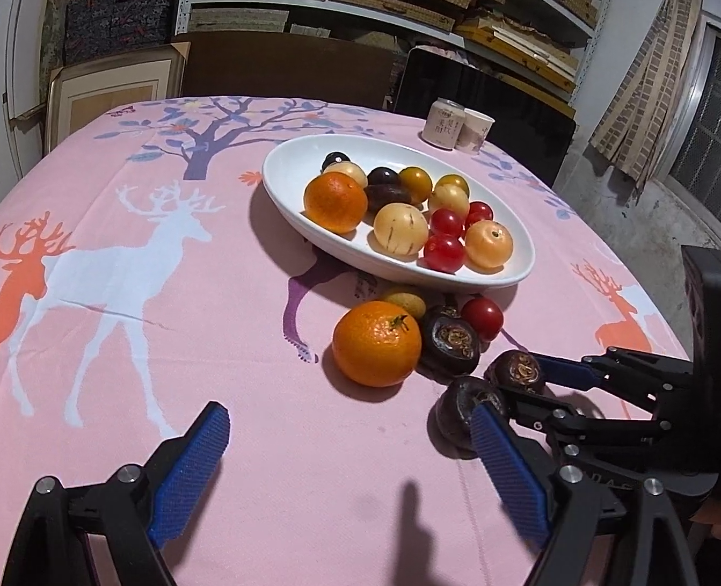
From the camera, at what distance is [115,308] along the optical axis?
0.516 ft

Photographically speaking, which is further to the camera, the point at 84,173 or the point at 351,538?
the point at 84,173

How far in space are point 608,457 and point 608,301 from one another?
31.2cm

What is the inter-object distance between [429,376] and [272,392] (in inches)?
3.56

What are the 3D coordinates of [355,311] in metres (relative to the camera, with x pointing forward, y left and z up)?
(0.167, 0.002, -0.009)

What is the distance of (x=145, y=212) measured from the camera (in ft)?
0.742

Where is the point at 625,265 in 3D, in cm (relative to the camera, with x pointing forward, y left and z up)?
(121.5, -128.4, 16.4)

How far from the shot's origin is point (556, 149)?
1434 millimetres

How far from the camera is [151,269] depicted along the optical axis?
0.187 meters

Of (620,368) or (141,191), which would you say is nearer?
(620,368)

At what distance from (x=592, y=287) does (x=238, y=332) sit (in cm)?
39.6

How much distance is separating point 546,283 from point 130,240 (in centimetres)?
38.1

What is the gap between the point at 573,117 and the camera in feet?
4.540

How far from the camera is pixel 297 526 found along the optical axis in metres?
0.111

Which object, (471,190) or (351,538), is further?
(471,190)

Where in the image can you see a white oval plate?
[290, 200]

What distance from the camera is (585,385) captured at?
0.566ft
